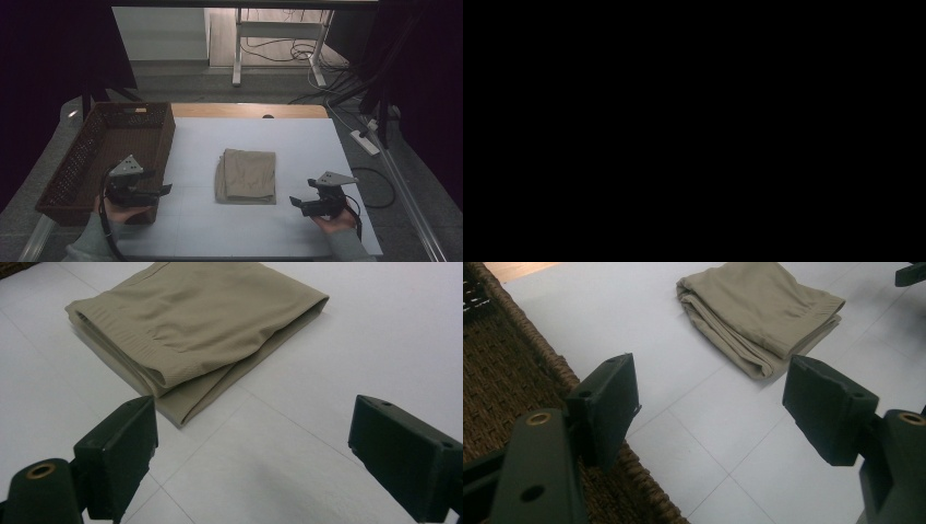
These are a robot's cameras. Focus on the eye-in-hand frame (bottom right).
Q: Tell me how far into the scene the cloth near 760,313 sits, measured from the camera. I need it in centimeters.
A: Estimated at 31.4 cm.
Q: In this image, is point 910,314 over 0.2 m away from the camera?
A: Yes
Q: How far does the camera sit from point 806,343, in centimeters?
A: It's about 30.5 cm away.
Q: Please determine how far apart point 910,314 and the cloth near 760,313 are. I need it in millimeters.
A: Roughly 265 mm in a straight line.
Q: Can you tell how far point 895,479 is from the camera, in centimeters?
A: It's 5.7 cm away.
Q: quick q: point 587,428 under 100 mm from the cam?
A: Yes
